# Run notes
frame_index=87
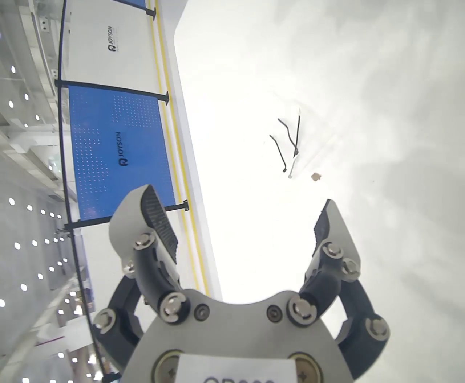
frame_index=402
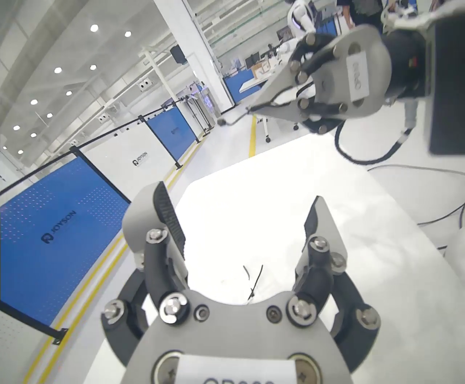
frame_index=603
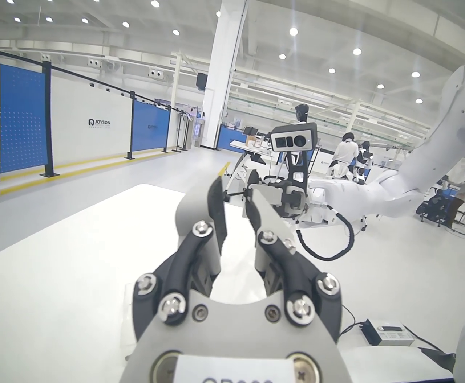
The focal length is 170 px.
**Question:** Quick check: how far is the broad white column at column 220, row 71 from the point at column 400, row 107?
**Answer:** I get 516.9 centimetres.

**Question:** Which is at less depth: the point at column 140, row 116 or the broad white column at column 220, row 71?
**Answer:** It looks like the point at column 140, row 116 is nearer.

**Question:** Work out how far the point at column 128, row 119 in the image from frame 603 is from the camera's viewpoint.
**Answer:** Around 268.2 centimetres.

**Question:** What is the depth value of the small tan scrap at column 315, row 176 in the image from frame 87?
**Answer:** 24.4 centimetres or so.

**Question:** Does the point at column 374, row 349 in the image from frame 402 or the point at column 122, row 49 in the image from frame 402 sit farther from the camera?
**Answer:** The point at column 122, row 49 in the image from frame 402.

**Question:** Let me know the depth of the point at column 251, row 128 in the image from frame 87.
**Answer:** Maybe 32.6 centimetres.

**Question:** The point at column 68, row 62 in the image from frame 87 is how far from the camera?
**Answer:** Depth: 159.7 centimetres.

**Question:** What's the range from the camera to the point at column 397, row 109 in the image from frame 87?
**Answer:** Somewhere near 16.6 centimetres.

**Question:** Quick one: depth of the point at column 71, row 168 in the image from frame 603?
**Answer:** Looks like 199.7 centimetres.

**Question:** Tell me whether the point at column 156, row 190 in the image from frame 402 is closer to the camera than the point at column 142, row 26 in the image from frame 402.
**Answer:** Yes.

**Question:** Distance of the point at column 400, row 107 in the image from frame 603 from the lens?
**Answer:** Depth: 466.2 centimetres.

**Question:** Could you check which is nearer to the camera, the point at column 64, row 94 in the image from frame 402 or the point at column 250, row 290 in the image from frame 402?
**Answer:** The point at column 250, row 290 in the image from frame 402 is closer to the camera.

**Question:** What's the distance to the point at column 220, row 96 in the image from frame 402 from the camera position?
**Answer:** Looks like 471.7 centimetres.

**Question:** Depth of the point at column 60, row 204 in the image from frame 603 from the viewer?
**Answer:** Estimated at 144.9 centimetres.

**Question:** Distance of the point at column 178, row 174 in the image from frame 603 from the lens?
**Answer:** The point at column 178, row 174 in the image from frame 603 sits about 296.2 centimetres away.

